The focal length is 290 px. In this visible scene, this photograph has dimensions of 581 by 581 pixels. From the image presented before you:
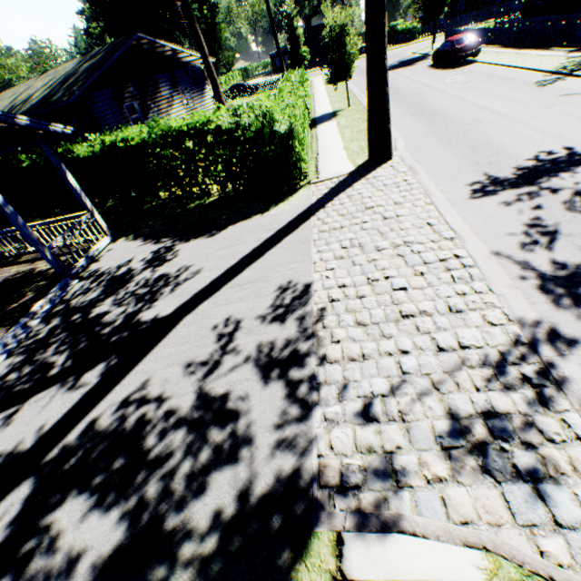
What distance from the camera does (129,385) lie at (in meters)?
5.37

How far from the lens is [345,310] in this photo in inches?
218

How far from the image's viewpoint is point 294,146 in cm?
1008

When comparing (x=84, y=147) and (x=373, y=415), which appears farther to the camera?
(x=84, y=147)

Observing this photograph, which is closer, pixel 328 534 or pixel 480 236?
pixel 328 534

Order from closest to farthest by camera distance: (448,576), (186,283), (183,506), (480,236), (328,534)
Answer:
(448,576), (328,534), (183,506), (480,236), (186,283)

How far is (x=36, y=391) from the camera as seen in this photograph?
579 centimetres

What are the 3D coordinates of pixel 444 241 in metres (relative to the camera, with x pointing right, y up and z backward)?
(3.39, 1.09, -6.39)

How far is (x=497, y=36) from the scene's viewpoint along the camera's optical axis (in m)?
24.3

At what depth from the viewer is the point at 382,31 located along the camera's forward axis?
8484 millimetres

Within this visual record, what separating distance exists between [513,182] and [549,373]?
5.97 metres

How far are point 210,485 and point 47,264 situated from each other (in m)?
10.7

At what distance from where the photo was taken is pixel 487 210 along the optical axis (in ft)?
22.9

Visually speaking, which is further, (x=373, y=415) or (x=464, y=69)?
(x=464, y=69)

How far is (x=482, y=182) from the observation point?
26.3 feet

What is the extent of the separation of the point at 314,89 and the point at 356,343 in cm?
3269

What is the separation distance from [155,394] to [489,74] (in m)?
24.2

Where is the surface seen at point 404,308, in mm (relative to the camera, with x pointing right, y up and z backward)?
(2031, -316, -5180)

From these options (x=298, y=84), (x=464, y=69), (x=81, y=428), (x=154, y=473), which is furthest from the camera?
(x=464, y=69)

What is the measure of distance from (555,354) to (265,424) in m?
4.16

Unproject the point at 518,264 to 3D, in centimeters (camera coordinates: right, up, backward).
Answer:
(426, 48, -542)

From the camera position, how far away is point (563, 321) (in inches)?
171

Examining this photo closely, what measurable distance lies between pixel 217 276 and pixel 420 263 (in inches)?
189
